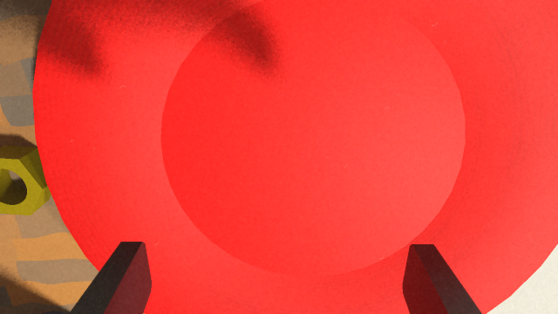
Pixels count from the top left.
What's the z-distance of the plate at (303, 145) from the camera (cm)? I'd say 20.4 cm.
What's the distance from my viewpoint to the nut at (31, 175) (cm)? Its depth is about 20.2 cm.
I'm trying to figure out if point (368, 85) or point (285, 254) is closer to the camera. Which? Point (368, 85), I think.
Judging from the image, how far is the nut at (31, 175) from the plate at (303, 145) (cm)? Close to 13.8 cm.
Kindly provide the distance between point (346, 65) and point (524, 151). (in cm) That's roughly 9.5 cm.
